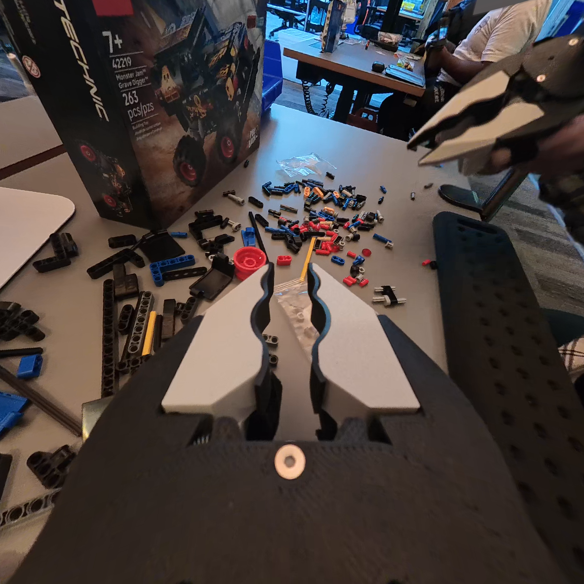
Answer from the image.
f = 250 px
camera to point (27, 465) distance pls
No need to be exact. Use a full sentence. Seen from the camera, point (27, 465) lies at a depth of 0.13 m.
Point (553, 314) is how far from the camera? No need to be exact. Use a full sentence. The z-distance from the camera to point (553, 314) is 0.39 m.
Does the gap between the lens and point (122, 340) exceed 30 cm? no
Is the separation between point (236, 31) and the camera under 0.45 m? yes
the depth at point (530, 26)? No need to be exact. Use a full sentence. The depth of point (530, 26) is 1.02 m.
